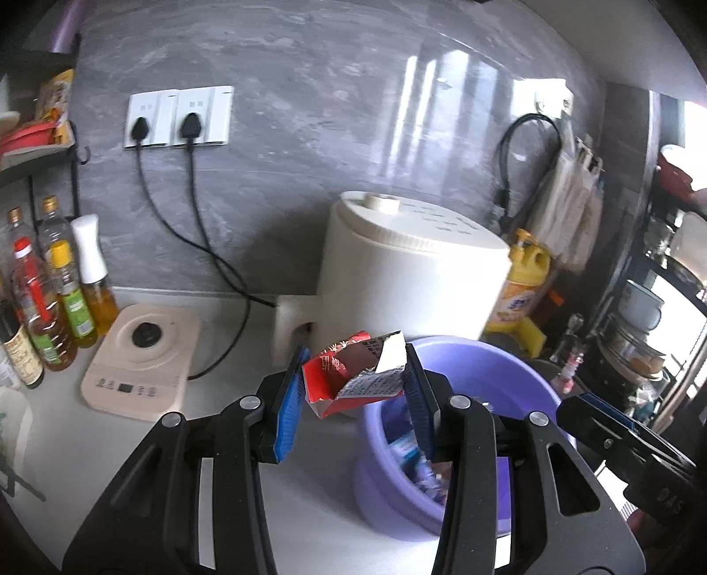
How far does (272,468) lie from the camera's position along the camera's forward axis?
24.7 centimetres

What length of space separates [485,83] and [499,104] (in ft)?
0.16

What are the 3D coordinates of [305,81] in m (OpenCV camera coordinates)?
(-0.066, -0.285, 0.301)

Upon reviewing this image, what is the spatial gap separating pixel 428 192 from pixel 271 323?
1.168 ft

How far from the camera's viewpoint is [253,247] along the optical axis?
41.2cm

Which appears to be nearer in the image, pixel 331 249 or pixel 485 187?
pixel 331 249

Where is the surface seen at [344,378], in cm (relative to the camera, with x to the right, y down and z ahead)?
(-0.3, 3.6, 10.0)

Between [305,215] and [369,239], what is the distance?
0.690 feet

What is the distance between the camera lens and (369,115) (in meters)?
0.35

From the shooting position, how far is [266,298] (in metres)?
0.46

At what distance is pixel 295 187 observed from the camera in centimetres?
38.2

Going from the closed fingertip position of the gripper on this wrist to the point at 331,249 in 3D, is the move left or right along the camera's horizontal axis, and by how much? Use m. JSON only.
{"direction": "left", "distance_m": 0.023}

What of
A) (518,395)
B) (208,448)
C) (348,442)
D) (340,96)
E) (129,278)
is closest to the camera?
(208,448)

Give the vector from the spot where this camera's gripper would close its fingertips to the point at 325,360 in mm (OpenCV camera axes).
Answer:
(-11, -4, -24)

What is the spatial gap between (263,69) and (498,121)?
40.9cm

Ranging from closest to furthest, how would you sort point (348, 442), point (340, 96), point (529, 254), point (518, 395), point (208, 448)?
point (208, 448), point (518, 395), point (348, 442), point (340, 96), point (529, 254)

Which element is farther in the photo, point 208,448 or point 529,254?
point 529,254

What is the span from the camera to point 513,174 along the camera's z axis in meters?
0.44

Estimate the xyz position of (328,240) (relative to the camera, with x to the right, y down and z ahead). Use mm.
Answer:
(-29, -51, 317)

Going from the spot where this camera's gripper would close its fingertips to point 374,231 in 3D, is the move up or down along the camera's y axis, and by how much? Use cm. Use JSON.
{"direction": "up", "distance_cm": 7.8}

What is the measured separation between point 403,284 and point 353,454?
218 millimetres

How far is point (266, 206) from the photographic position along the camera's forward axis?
38.5cm

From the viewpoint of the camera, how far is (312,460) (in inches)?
10.53

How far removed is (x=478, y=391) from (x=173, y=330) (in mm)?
437

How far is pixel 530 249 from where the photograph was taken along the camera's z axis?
48.1cm

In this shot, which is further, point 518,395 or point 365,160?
point 365,160

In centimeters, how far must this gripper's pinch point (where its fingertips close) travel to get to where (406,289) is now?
11.4
